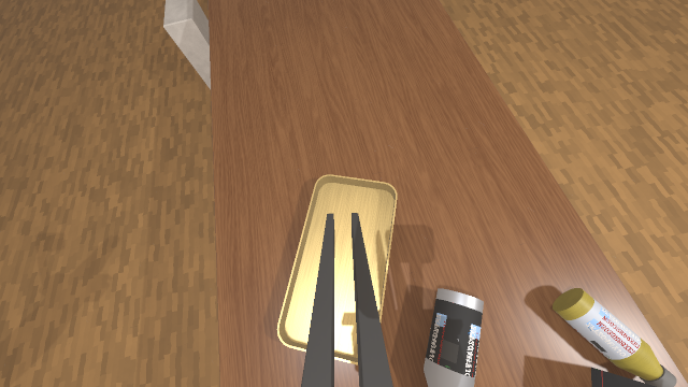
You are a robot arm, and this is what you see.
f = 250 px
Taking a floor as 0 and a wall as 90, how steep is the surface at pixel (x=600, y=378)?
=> ~90 deg.
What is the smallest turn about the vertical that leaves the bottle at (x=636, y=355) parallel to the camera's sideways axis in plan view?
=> ~50 deg.
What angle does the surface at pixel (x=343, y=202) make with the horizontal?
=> ~0 deg.
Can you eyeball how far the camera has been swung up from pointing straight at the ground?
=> ~23 deg.
